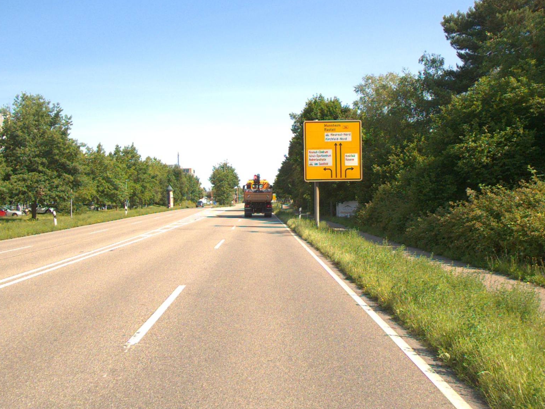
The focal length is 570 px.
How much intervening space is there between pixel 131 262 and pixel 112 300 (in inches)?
214

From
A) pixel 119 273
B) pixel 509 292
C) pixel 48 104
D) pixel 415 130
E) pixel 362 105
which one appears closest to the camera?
pixel 509 292

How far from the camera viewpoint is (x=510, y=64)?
80.9 feet

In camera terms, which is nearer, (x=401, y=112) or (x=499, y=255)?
(x=499, y=255)

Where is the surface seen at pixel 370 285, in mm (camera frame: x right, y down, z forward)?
(1645, 1290, 9567)

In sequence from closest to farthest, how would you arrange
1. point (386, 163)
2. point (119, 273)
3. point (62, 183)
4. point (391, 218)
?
1. point (119, 273)
2. point (391, 218)
3. point (386, 163)
4. point (62, 183)

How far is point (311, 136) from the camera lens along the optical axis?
104ft

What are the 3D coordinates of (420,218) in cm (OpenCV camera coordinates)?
(533, 47, 2048)

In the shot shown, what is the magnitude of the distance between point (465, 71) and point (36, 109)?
42.2 metres

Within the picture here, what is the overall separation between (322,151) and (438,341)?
26.2 m

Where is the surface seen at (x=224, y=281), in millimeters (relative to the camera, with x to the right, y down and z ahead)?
(-883, 1364, 10556)

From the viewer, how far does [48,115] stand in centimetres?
5773

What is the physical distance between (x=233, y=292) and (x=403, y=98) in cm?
3514

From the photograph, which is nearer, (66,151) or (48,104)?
(66,151)

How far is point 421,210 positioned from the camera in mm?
21199

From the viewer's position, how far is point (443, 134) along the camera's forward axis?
22.8 meters

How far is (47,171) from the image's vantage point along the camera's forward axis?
179ft

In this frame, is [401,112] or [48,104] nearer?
[401,112]

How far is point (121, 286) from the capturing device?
9.93 meters

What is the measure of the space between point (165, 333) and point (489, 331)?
11.5ft

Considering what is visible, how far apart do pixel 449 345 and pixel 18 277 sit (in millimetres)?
8603

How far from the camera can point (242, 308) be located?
8.05 meters

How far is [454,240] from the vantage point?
17.2m
